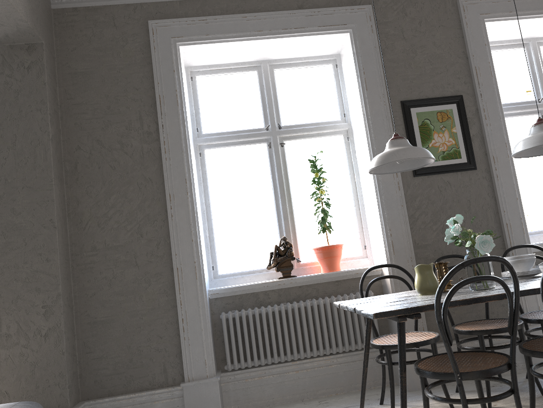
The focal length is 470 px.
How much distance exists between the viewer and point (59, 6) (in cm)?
355

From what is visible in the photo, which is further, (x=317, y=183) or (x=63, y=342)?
(x=317, y=183)

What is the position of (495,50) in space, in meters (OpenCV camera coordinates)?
(1.88, -1.41, 4.34)

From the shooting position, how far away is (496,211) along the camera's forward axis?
367cm

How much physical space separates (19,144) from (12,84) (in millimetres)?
427

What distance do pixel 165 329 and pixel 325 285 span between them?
4.05ft

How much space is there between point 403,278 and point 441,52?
74.4 inches

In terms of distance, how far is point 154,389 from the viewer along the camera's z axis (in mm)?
3221

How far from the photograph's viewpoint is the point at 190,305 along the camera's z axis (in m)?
3.30

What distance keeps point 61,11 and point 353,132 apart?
2.46 meters

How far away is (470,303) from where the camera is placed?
2169 millimetres

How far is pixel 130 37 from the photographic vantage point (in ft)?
11.7

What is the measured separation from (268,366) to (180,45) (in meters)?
2.51

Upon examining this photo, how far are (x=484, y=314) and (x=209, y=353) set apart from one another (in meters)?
2.05

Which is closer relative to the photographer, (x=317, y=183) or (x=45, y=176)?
(x=45, y=176)

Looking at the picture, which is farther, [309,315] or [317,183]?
[317,183]

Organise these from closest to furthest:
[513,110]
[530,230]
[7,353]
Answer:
[7,353], [513,110], [530,230]

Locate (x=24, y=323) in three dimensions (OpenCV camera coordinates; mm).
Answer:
(-1713, 764, 3013)

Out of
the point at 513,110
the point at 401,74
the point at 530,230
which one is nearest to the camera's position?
the point at 401,74

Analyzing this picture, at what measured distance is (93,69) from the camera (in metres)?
3.51

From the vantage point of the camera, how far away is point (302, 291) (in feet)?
11.9

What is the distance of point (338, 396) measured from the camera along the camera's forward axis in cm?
347

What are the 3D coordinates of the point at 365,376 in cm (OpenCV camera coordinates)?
(44, 104, 283)
